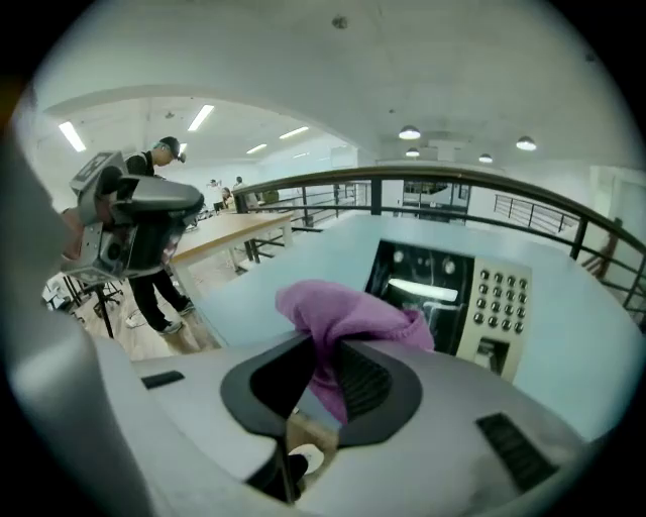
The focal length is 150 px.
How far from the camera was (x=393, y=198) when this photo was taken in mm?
6582

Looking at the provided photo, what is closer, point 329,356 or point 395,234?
point 329,356

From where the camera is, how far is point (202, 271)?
6.843 ft

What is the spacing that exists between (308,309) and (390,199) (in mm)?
7747

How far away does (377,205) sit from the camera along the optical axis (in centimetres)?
85.6

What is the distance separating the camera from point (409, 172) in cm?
67.5

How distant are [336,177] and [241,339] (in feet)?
3.18

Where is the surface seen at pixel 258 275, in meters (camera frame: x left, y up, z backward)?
(0.142, -0.043, -0.319)

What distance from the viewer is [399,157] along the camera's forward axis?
519.8cm

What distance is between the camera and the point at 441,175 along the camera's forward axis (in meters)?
0.60

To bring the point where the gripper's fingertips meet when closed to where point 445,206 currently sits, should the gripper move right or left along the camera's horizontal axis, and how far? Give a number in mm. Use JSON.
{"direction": "right", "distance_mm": 5608}

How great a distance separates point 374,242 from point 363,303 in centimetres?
37.5

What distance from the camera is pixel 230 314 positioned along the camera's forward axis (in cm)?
21.3

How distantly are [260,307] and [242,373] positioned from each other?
193 mm

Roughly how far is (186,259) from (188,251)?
33 millimetres

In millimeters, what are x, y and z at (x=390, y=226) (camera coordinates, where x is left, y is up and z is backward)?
(-276, 119, -596)

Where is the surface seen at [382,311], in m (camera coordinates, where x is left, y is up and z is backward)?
(-0.040, -0.038, -0.097)

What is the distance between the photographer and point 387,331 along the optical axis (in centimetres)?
8.8

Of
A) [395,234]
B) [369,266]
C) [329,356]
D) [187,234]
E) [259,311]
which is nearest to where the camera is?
[329,356]

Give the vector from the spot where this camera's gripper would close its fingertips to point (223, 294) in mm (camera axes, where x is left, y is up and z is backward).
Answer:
(185, -22, -152)

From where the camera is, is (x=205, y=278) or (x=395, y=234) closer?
(x=395, y=234)

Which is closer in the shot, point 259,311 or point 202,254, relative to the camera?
point 259,311

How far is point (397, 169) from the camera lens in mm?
703

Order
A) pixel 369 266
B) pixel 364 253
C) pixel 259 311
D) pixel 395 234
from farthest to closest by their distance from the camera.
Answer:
pixel 395 234 → pixel 364 253 → pixel 369 266 → pixel 259 311

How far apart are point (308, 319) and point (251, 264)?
200.2 cm

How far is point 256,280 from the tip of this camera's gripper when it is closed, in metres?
0.23

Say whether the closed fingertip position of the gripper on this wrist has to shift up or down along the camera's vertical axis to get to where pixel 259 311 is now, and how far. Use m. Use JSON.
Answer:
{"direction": "down", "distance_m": 0.035}
